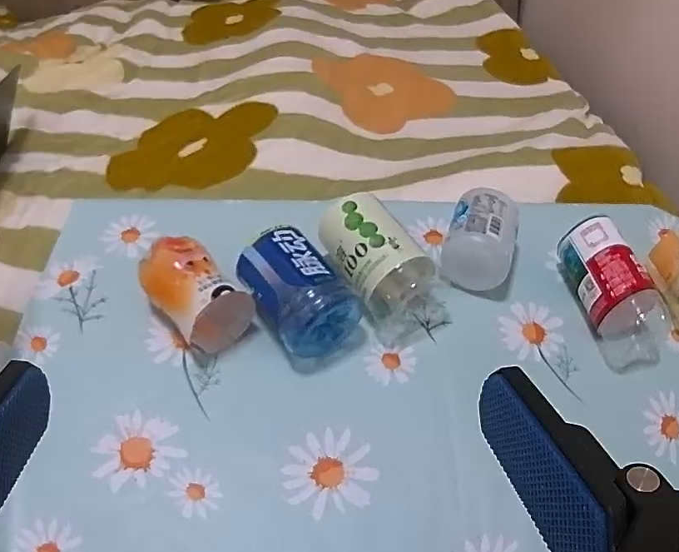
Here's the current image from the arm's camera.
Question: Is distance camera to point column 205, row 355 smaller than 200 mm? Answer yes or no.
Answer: No.

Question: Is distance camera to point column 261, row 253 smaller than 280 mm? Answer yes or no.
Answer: No.

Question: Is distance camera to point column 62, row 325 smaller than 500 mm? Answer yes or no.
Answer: Yes.

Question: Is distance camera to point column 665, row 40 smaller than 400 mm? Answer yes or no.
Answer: No.

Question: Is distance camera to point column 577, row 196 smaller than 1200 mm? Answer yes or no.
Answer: Yes.

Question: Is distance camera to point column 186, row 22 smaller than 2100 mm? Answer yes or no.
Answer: Yes.

